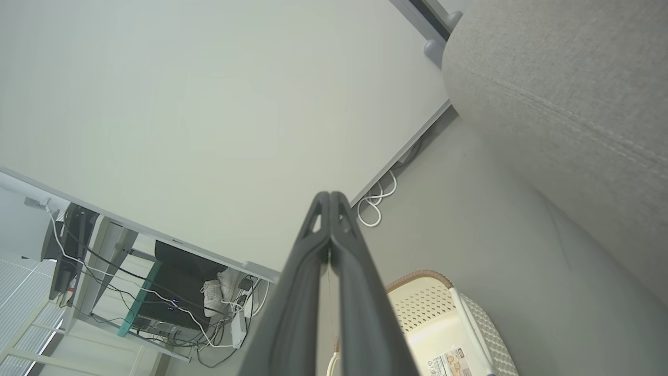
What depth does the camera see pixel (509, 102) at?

~9.6 in.

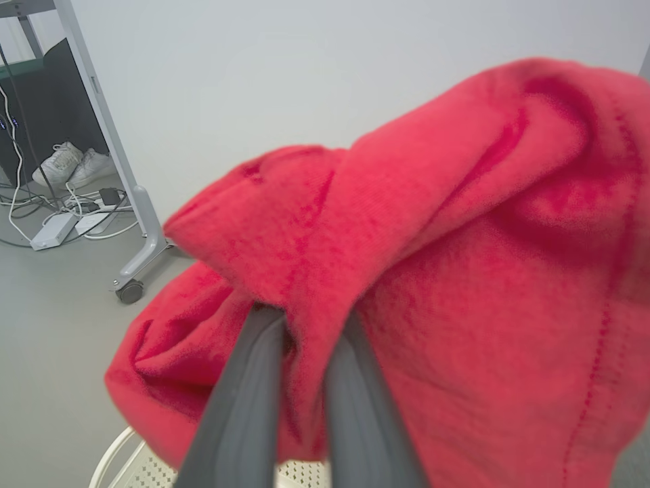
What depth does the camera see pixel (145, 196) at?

~32.7 in.

